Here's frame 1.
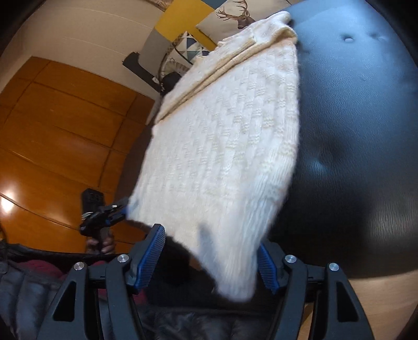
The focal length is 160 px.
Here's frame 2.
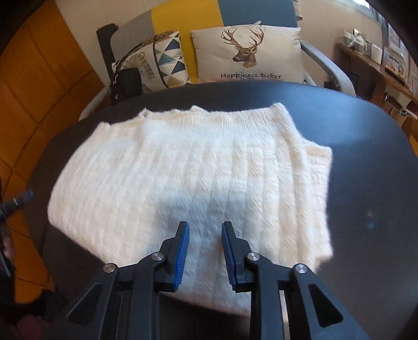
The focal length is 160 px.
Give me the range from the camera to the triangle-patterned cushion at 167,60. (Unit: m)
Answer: 0.594
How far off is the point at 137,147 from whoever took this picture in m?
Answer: 0.220
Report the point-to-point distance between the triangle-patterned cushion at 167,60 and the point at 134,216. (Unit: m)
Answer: 0.769
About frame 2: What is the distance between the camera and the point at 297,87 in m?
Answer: 0.254
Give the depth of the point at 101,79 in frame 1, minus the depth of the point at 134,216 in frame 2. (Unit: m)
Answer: 1.047
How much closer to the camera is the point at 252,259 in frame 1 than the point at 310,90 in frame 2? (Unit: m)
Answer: 0.127
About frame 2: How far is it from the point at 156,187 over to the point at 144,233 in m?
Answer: 0.052
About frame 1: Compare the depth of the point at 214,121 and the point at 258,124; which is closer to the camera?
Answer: point at 258,124
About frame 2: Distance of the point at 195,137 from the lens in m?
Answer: 0.206
